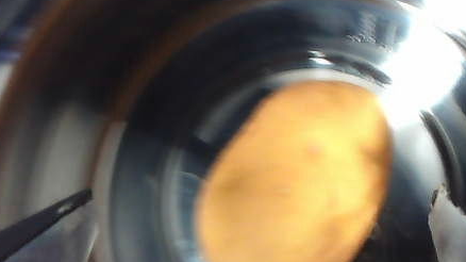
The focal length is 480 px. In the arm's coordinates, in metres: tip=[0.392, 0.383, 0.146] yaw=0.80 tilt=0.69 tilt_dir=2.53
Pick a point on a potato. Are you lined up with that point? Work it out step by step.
Potato: at (294, 197)
Where the gripper would land, going straight down: (272, 210)
Offset right in the picture ≈ 0.007 m
Offset up in the picture ≈ 0.004 m
Picture right, in the arm's axes = (cos(yaw), sin(yaw)) = (cos(0.80), sin(0.80)) = (0.697, 0.717)
Picture up, in the arm's axes = (-sin(yaw), cos(yaw)) = (-0.717, 0.697)
Move = offset right × picture right + offset up × picture up = 0.007 × (0.697, 0.717) + 0.004 × (-0.717, 0.697) = (0.002, 0.008) m
Goal = tip + move = (0.392, 0.383) + (0.002, 0.008) = (0.394, 0.391) m
Distance to move = √(0.002² + 0.008²) = 0.008 m
Lined up (within 0.02 m)? 0.008 < 0.02, so yes
